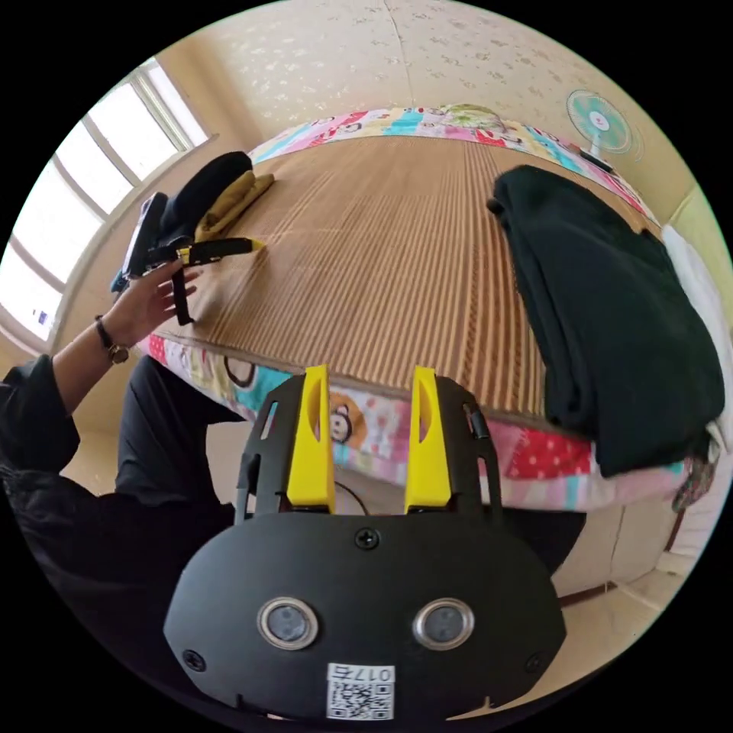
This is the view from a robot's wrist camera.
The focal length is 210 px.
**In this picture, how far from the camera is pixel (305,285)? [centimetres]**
28.6 cm

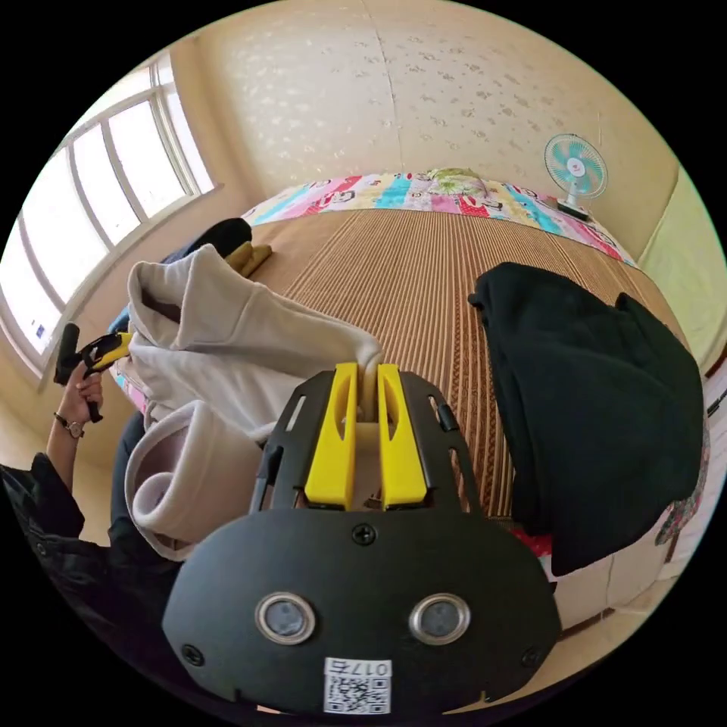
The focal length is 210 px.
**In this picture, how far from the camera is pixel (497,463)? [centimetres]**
22.6 cm

